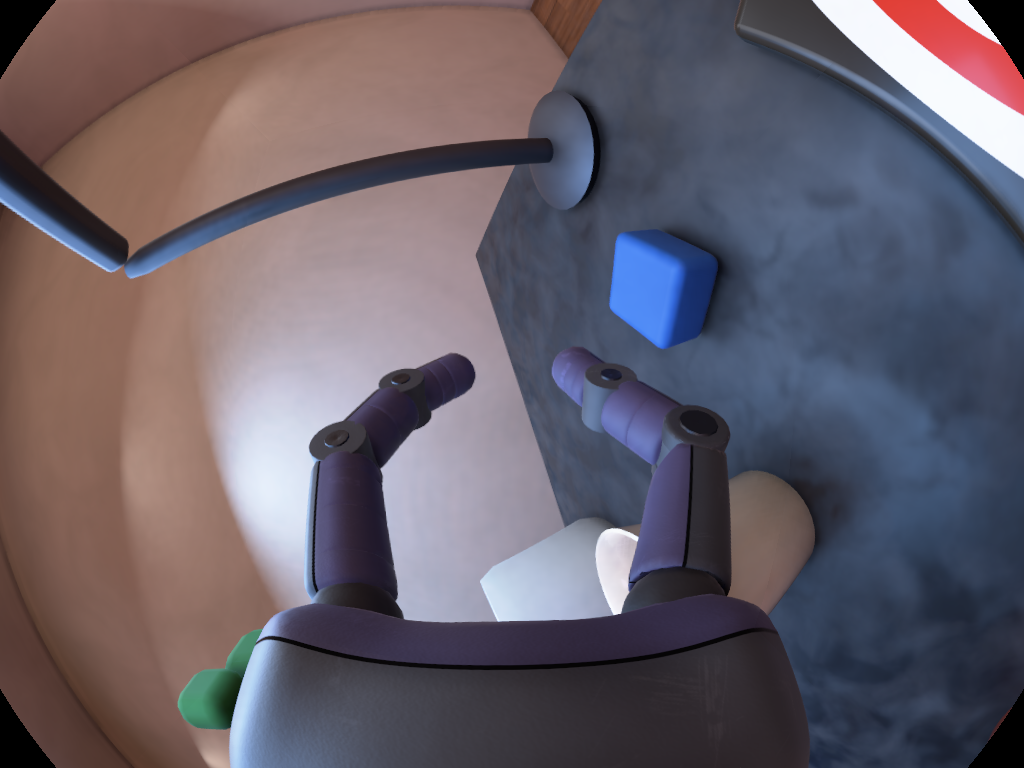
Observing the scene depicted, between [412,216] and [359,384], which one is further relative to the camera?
[412,216]

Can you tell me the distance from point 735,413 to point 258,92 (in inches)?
57.76

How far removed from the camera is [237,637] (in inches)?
22.17

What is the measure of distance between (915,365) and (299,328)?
899 millimetres

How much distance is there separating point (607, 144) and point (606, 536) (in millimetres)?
230

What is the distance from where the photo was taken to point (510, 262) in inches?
15.81

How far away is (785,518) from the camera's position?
0.414 ft

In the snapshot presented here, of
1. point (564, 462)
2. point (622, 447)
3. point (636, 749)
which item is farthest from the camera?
point (564, 462)

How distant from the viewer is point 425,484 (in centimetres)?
75.2

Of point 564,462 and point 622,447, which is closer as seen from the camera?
point 622,447

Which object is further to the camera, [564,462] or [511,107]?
[511,107]

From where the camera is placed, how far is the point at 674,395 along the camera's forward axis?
8.50 inches

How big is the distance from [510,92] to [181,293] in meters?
1.159

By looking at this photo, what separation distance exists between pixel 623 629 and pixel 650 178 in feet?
0.687

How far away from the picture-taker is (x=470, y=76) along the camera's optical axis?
0.894m

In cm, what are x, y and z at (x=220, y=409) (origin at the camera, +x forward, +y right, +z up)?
(63.4, -66.9, -5.9)

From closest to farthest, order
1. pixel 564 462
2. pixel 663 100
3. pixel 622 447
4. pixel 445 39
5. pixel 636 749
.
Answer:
pixel 636 749 → pixel 663 100 → pixel 622 447 → pixel 564 462 → pixel 445 39

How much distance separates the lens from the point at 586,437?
357 mm

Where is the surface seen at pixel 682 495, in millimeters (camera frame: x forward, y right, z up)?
(66, 35, -23)

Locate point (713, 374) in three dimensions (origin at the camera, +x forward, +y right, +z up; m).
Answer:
(0.179, 0.112, 0.005)

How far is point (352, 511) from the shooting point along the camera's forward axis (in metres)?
0.068

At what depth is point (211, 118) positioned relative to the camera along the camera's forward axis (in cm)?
64.0

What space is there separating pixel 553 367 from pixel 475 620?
0.852 m
